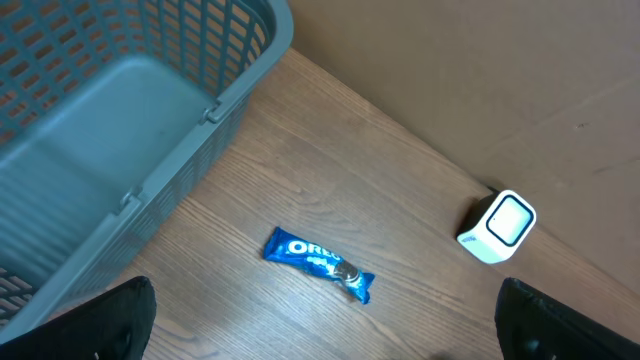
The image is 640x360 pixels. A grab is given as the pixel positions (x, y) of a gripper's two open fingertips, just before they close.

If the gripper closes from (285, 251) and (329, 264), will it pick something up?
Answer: No

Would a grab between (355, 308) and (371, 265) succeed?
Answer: No

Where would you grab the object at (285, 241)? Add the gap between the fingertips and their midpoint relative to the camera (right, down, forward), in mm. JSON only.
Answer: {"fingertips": [[313, 282], [327, 246]], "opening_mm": 64, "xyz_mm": [-3, 137, 541]}

